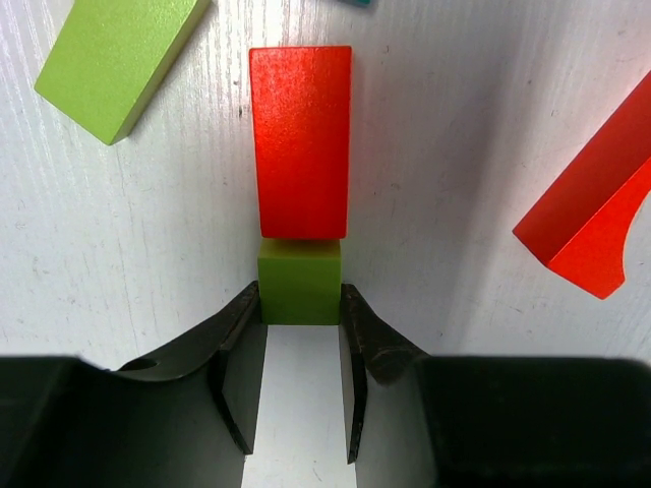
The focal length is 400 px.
* **L/R of the green bar seen at [116, 48] w.r.t. gripper:** Left
* **range to the green bar seen at [116, 48]:** 10.4 cm
* **TCP-closest the red bar seen at [299, 83] or the small green cube seen at [299, 271]:** The small green cube
